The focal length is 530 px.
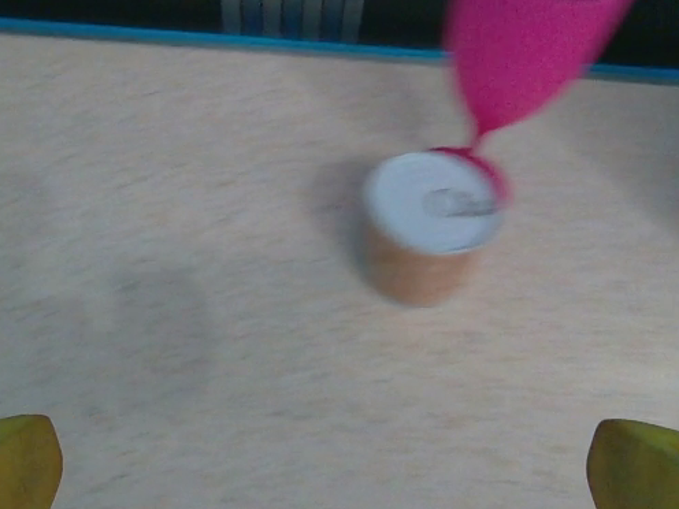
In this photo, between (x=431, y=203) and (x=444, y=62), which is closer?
(x=431, y=203)

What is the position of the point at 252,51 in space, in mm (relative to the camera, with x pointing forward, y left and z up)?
(482, 80, 186)

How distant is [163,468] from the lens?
0.265m

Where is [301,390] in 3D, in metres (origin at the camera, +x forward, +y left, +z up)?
(0.298, 0.021, -0.076)

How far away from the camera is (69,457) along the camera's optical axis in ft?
0.859

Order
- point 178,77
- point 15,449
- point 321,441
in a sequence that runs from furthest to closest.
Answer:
point 178,77
point 321,441
point 15,449

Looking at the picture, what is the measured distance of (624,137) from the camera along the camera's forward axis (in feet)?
1.517

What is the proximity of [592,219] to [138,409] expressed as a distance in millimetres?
336

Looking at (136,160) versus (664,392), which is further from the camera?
(136,160)

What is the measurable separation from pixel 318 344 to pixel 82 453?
13.8 centimetres

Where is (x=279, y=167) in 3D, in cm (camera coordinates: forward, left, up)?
(39.4, 4.4, 6.4)

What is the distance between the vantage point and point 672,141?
0.465 metres

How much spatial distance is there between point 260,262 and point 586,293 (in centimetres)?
21.7

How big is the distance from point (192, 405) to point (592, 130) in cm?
39.2

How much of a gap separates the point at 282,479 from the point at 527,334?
0.568 feet

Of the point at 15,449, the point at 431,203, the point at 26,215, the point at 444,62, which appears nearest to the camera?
the point at 15,449

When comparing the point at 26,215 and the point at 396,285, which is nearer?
the point at 396,285

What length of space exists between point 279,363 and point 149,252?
0.113 meters

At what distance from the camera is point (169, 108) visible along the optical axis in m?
0.418

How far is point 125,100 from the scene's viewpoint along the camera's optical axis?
0.419 m

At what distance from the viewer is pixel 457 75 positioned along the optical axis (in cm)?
31.8

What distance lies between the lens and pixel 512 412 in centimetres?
30.6

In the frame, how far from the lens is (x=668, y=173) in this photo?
1.448 feet
